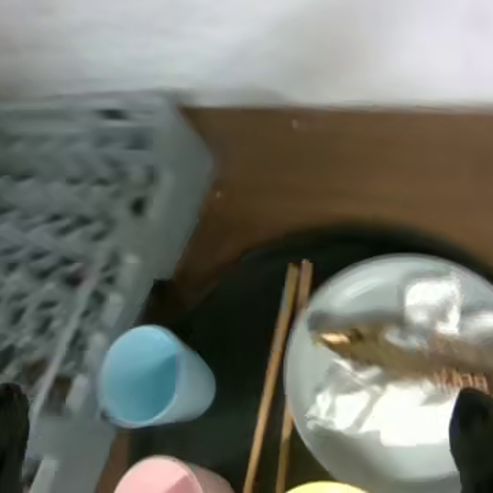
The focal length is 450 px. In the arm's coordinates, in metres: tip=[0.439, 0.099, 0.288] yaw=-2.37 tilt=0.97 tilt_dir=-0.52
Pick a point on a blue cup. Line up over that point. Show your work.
Blue cup: pixel (156, 385)
Where the gripper would land: (379, 460)
Error right in the image ≈ -0.175 m
Error up in the image ≈ 0.059 m
Image right, in the arm's axes = (cos(yaw), sin(yaw)) = (cos(-2.37), sin(-2.37)) = (-0.717, -0.697)
Image up, in the arm's axes = (-sin(yaw), cos(yaw)) = (0.697, -0.717)
Move = error right × image right + error up × image up = -0.175 × (-0.717, -0.697) + 0.059 × (0.697, -0.717) = (0.167, 0.080) m
New position = tip + move = (0.439, 0.099) + (0.167, 0.080) = (0.606, 0.179) m
Length of the move = √(0.167² + 0.080²) = 0.185 m
Lined up to begin with (within 0.02 m)? 0.185 ≥ 0.02, so no
